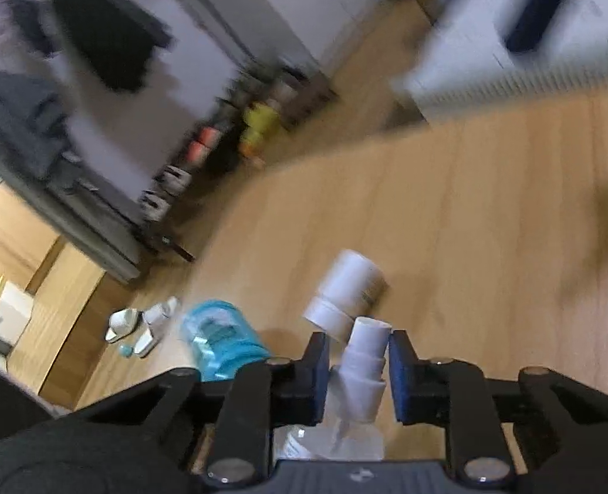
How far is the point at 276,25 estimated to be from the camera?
1.775 meters

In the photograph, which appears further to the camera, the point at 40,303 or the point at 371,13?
the point at 40,303

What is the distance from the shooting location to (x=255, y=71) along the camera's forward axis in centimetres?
191.2

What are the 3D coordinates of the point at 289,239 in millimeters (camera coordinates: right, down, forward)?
(-11, -5, 330)

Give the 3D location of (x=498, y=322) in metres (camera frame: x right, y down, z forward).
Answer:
(0.085, 0.034, 0.177)

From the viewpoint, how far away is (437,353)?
0.189m

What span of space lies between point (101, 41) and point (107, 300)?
1085mm

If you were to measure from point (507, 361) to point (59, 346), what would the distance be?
1999 millimetres

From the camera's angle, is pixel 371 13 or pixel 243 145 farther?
pixel 371 13

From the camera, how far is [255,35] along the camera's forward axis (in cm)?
187.3

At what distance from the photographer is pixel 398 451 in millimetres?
173

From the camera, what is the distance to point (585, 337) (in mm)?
145

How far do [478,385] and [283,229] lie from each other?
262 millimetres

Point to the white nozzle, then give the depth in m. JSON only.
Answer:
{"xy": [365, 362], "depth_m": 0.143}

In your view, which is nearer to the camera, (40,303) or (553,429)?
(553,429)

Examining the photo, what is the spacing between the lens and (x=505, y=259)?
0.194m

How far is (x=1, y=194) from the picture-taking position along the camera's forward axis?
2578 mm

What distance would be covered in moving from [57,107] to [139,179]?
0.570 meters
